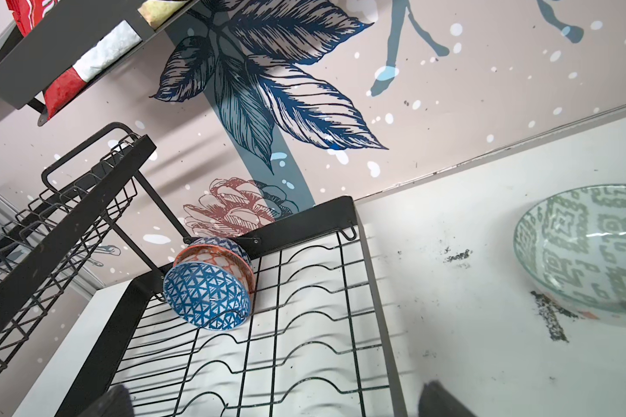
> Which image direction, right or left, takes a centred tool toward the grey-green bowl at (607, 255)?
Right
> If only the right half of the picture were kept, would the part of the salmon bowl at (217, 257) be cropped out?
Yes
